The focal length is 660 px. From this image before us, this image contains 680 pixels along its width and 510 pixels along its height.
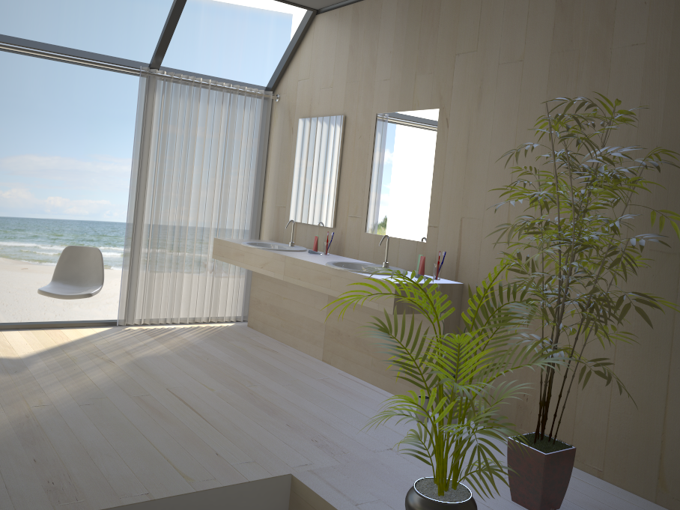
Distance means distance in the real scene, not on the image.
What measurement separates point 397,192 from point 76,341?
100 inches

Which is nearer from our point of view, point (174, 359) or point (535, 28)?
point (535, 28)

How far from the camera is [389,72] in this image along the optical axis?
15.2ft

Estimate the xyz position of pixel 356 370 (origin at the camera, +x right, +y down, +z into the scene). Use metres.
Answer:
(0.12, 0.79, 4.62)

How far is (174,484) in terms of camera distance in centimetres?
276

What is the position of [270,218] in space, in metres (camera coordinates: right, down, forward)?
(-0.62, -0.33, 5.94)

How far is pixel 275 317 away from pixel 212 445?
2.39 metres

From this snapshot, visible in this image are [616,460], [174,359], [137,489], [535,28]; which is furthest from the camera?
[174,359]

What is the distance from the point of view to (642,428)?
3.08 m

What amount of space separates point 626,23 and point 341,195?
2.44 metres

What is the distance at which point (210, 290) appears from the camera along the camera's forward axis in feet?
18.9

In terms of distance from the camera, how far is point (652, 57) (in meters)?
3.04

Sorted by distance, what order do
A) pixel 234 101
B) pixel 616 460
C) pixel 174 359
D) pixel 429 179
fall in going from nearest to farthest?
1. pixel 616 460
2. pixel 429 179
3. pixel 174 359
4. pixel 234 101

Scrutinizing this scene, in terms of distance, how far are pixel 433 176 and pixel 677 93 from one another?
1.59m

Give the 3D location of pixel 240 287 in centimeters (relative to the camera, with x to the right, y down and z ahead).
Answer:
(-89, 28, 597)

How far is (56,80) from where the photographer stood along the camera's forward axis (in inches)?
558

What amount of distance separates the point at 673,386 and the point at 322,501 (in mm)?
1606

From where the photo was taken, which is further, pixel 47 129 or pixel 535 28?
pixel 47 129

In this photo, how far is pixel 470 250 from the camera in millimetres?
3955

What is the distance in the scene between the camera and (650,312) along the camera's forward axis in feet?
9.99

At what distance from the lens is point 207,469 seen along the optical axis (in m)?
2.93

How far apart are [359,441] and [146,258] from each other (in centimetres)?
274

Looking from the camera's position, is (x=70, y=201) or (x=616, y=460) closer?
(x=616, y=460)
